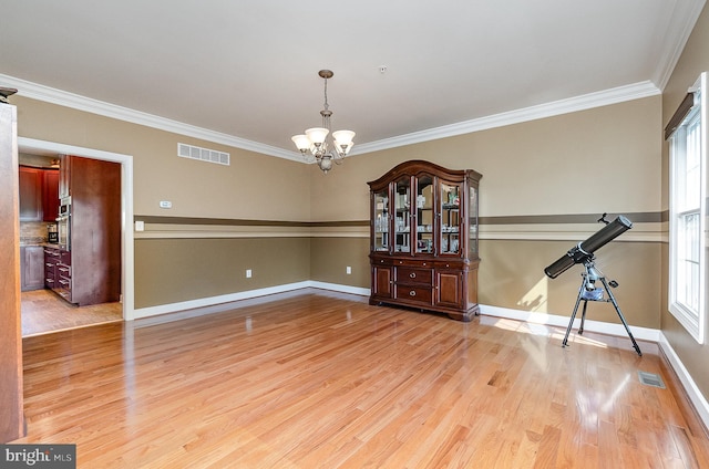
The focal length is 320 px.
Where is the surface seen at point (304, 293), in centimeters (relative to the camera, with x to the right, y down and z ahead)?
(-88, 104, 564)

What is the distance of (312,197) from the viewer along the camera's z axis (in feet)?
20.5

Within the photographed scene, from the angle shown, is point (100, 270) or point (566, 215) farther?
point (100, 270)

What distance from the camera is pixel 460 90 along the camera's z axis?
334 centimetres

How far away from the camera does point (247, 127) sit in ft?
14.8

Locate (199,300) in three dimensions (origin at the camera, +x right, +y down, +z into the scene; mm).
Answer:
(-2218, 946, 4617)

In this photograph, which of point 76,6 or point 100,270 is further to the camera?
point 100,270

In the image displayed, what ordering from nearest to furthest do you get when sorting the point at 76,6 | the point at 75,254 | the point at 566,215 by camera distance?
1. the point at 76,6
2. the point at 566,215
3. the point at 75,254

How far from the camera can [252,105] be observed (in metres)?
3.74

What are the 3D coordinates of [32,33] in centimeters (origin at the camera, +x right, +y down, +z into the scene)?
(-241, -150, 241)

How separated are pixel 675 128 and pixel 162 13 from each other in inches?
153

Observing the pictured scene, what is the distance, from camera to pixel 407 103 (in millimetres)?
3686

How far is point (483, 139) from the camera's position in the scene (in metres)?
4.25

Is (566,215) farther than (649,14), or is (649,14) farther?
(566,215)

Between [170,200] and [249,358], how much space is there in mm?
2696

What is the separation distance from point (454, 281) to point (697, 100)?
259cm

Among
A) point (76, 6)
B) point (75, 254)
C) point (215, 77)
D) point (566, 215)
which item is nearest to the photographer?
point (76, 6)

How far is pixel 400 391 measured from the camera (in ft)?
7.38

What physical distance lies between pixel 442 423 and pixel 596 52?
3.09 m

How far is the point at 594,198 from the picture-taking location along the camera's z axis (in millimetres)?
3494

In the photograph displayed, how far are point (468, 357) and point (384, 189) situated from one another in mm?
2585

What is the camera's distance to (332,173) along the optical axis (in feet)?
19.3

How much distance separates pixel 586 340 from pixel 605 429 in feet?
5.56
